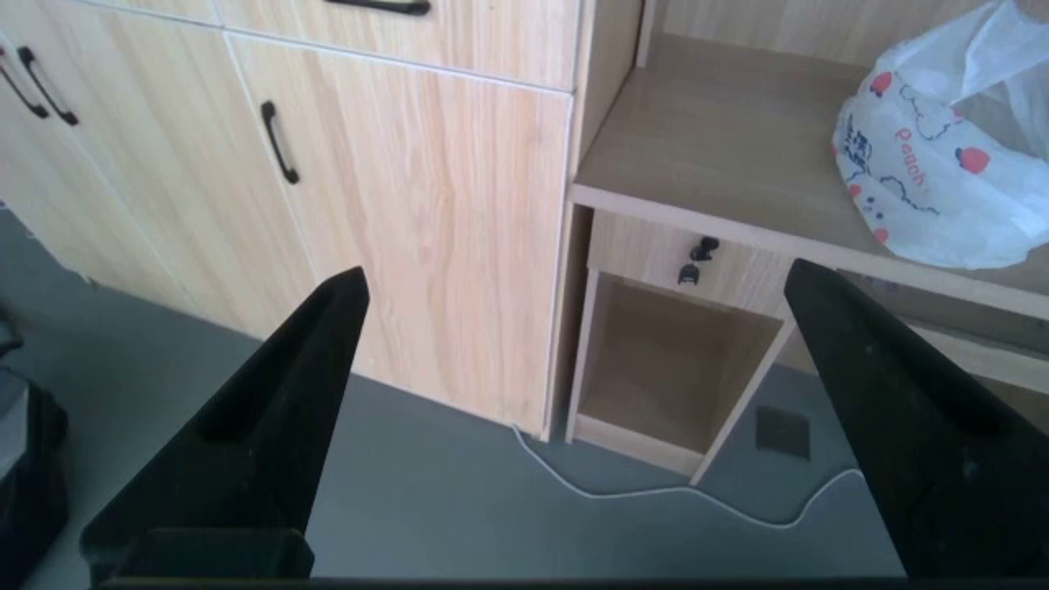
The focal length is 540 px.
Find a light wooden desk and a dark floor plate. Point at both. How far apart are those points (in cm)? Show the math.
Light wooden desk: at (722, 131), depth: about 67.3 cm
Dark floor plate: at (782, 433), depth: about 108.2 cm
Gap in the image plane: about 54.7 cm
Depth gap = 108.2 - 67.3 = 40.9 cm
Total distance = sqrt(gap in the image plane^2 + depth gap^2) = sqrt(54.7^2 + 40.9^2) = 68.3 cm
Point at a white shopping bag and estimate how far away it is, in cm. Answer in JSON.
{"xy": [943, 149], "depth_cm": 50.9}
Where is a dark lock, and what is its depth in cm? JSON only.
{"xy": [702, 254], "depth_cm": 60.9}
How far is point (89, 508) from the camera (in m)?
1.011
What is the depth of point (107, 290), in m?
1.322
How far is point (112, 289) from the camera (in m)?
1.326
